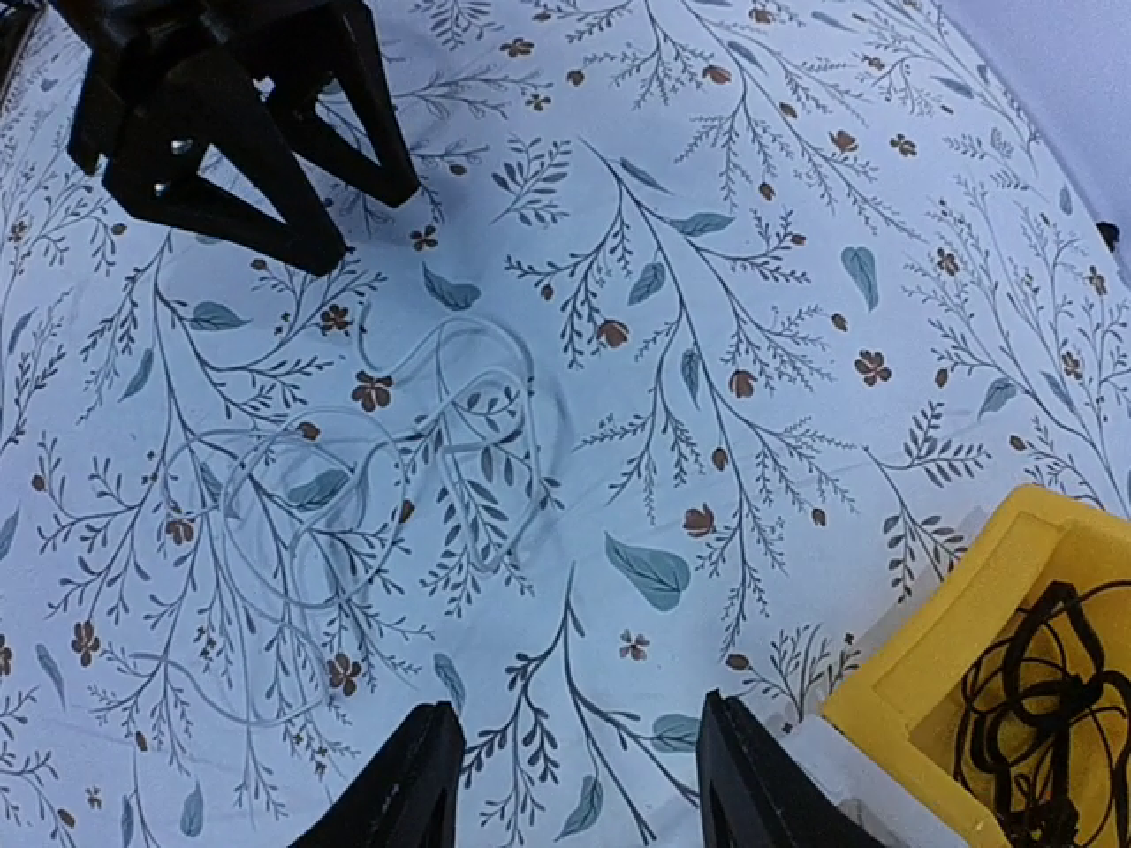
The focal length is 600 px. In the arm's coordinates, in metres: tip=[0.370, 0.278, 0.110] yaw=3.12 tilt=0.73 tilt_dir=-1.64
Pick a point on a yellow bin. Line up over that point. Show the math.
Yellow bin: at (896, 707)
Going straight down, the gripper lands at: (562, 663)
Offset right in the image ≈ 0.100 m
Offset up in the image ≈ -0.019 m
Image right, in the arm's axes = (cos(yaw), sin(yaw)) = (cos(3.12), sin(3.12)) = (-1.000, 0.022)
Image up, in the arm's axes = (-sin(yaw), cos(yaw)) = (-0.022, -1.000)
Move = offset right × image right + offset up × image up = 0.100 × (-1.000, 0.022) + (-0.019) × (-0.022, -1.000) = (-0.100, 0.021) m
Goal = tip + move = (0.370, 0.278) + (-0.100, 0.021) = (0.270, 0.299) m
Length of the move = √((-0.100)² + 0.021²) = 0.102 m
Lined up already (within 0.02 m)? 0.102 ≥ 0.02, so no
